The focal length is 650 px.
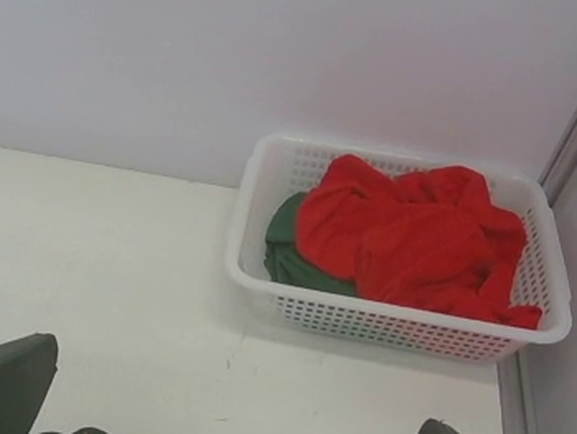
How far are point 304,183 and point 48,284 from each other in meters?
0.37

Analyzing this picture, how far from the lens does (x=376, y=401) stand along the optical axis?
652 mm

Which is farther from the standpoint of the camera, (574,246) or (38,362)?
(574,246)

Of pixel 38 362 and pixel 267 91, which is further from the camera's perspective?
pixel 267 91

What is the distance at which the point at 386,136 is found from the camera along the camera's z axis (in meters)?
0.86

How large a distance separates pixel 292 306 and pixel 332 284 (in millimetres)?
75

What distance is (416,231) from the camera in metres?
0.75

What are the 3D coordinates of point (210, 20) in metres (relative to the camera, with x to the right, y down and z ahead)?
(-0.091, -0.223, 0.755)

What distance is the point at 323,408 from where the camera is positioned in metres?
0.64

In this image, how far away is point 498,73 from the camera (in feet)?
2.61

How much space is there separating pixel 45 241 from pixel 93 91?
201mm

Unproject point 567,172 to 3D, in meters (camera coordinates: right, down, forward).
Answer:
(0.331, -0.051, 0.819)

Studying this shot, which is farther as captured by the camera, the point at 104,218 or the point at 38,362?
the point at 104,218

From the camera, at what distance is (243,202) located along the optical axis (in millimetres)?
782

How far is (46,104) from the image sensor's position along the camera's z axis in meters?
0.84

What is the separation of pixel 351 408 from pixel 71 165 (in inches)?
20.43

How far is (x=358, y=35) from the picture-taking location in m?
0.77

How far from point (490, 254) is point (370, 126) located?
0.732 feet

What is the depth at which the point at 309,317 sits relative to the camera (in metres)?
0.70

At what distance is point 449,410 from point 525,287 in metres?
0.18

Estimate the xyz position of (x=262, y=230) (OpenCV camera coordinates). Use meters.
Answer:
(-0.034, 0.018, 0.837)
